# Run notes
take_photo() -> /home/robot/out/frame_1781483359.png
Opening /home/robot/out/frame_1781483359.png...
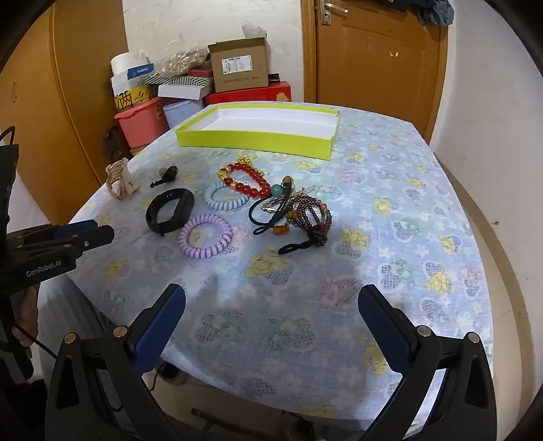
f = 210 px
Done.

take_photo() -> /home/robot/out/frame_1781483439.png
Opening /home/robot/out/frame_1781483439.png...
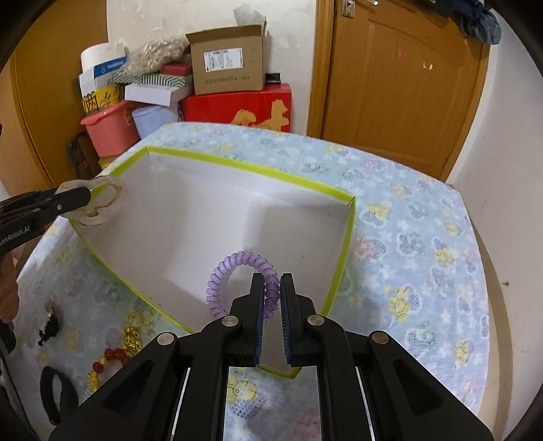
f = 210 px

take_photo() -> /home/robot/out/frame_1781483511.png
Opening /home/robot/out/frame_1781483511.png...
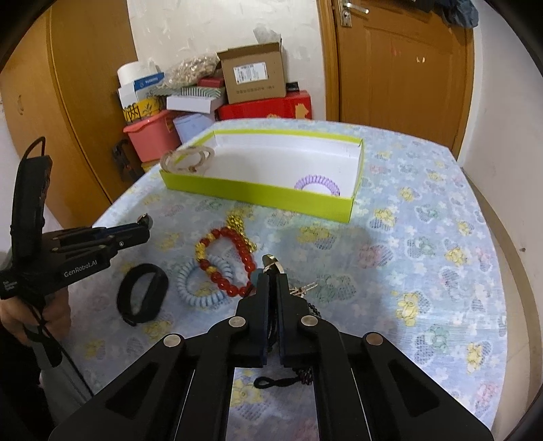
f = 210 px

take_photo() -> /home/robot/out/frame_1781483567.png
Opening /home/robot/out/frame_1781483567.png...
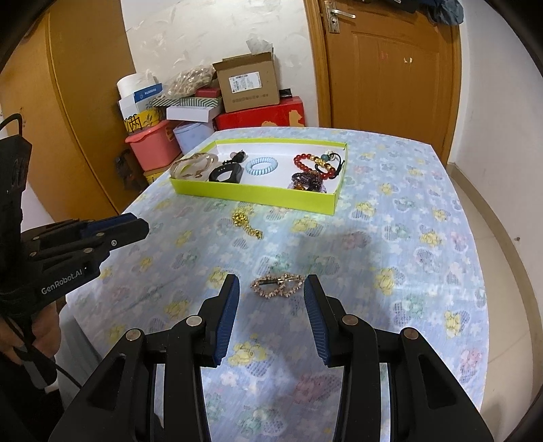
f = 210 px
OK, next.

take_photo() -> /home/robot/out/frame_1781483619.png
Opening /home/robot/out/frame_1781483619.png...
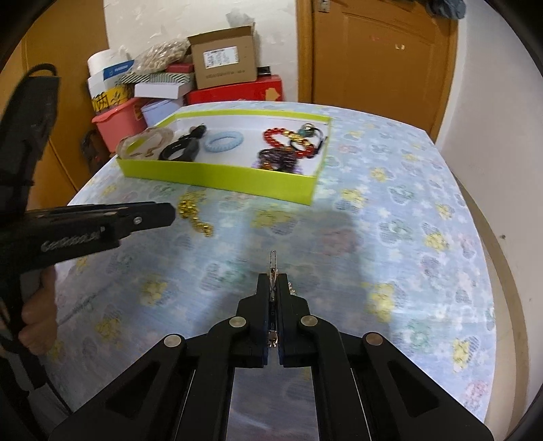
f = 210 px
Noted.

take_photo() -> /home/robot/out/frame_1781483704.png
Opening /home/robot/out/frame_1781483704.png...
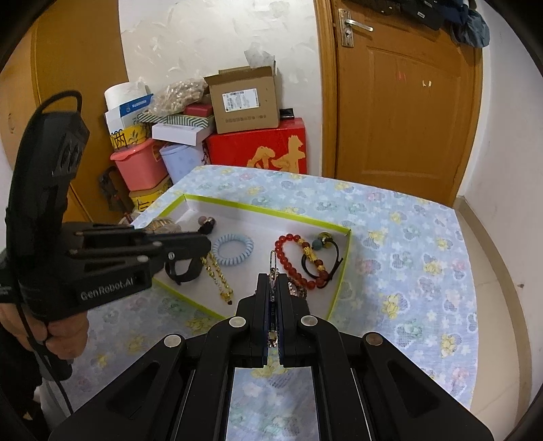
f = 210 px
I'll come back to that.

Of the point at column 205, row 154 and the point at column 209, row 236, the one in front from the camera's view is the point at column 209, row 236.
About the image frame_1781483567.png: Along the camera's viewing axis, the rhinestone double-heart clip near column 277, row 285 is 8in out.
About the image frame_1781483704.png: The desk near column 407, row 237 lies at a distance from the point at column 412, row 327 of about 5in.
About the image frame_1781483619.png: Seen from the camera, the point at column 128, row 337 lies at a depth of 4in.
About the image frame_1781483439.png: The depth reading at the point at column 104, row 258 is 6in.
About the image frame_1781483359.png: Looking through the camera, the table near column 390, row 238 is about 7in away.
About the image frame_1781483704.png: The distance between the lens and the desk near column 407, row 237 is 10in.
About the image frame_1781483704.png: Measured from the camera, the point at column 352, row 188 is 14in away.
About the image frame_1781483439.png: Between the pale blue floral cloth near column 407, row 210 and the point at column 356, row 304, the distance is 6in.
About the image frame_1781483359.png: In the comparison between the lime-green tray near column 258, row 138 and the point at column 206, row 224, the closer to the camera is the point at column 206, row 224.
